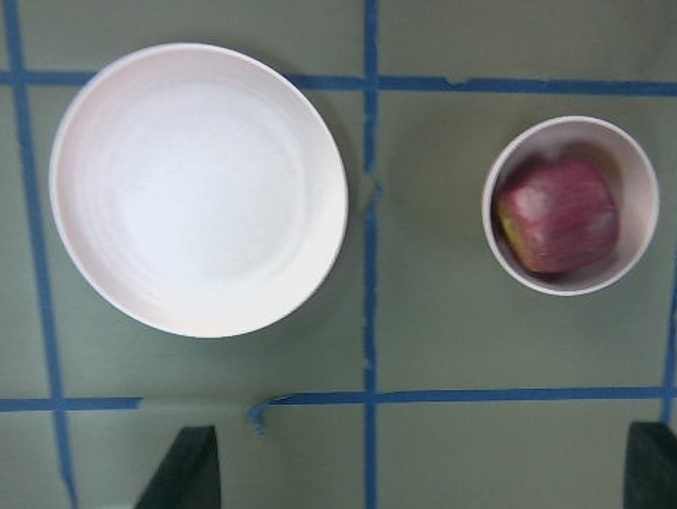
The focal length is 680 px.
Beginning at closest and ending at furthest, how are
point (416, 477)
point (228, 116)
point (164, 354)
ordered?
point (228, 116), point (164, 354), point (416, 477)

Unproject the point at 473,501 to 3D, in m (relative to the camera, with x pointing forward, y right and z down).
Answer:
(0.551, 0.112, 0.204)

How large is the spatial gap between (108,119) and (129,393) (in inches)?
7.92

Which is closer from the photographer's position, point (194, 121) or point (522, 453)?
point (194, 121)

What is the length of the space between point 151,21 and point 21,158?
129mm

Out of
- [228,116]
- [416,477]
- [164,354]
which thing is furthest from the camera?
[416,477]

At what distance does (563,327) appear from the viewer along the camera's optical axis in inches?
20.66

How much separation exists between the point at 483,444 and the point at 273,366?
0.599ft

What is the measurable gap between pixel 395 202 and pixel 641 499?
37.5 centimetres

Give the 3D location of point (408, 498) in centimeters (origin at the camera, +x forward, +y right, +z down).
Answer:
(54.8, 5.7, 20.0)

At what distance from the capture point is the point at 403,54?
18.66 inches

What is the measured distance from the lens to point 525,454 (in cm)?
54.5

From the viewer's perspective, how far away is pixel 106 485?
530 millimetres

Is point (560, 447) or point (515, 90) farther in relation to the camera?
point (560, 447)

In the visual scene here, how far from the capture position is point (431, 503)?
55.0cm

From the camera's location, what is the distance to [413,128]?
0.49 meters

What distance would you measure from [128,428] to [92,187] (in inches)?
7.26

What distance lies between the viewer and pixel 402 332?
518mm

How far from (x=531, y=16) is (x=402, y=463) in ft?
1.15

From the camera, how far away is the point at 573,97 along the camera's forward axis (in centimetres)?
48.8

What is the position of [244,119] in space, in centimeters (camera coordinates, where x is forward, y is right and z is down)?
(46.7, -6.4, -9.1)

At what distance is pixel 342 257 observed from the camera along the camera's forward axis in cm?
50.3
